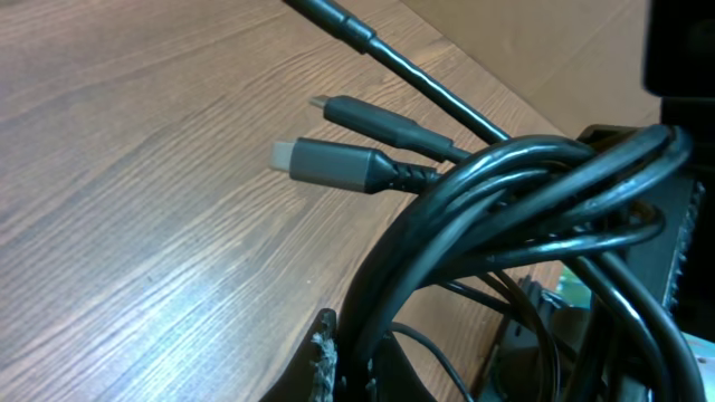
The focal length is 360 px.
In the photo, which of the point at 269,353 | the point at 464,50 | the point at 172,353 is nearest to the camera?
the point at 172,353

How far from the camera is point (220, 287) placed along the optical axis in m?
0.381

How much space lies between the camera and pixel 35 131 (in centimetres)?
39.1

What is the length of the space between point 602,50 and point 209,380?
776 millimetres

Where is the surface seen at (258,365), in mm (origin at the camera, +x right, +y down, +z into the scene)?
(-99, 163, 358)

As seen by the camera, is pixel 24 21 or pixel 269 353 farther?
pixel 24 21

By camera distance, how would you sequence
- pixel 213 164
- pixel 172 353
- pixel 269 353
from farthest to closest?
pixel 213 164
pixel 269 353
pixel 172 353

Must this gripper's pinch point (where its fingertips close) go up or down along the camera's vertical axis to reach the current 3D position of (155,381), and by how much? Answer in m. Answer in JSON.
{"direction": "down", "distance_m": 0.128}

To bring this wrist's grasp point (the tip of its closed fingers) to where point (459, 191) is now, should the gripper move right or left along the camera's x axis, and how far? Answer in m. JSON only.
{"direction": "right", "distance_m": 0.024}

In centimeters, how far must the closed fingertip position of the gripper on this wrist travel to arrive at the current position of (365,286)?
1.9

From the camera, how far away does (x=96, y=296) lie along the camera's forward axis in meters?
0.338

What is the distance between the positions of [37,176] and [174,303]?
195mm

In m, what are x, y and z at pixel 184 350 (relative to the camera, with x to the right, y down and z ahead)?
(-0.165, 0.141, 0.343)

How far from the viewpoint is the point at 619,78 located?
2.117 feet

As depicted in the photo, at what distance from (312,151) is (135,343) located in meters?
0.330

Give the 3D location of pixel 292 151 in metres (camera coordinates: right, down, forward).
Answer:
(-0.020, -0.015, 0.107)

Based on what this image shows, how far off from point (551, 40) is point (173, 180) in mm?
684

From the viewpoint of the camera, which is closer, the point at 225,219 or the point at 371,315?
the point at 371,315

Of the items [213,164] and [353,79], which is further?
[353,79]

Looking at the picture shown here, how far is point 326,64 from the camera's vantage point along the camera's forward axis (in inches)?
23.99

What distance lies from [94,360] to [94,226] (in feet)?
0.428

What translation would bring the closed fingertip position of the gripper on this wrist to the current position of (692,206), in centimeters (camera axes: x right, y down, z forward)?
(9.9, -3.2, 1.1)

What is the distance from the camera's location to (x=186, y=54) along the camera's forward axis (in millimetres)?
515

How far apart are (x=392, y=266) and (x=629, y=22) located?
0.740m

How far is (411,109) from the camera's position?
0.627m

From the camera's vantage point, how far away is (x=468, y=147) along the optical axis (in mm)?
632

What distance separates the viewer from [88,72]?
447mm
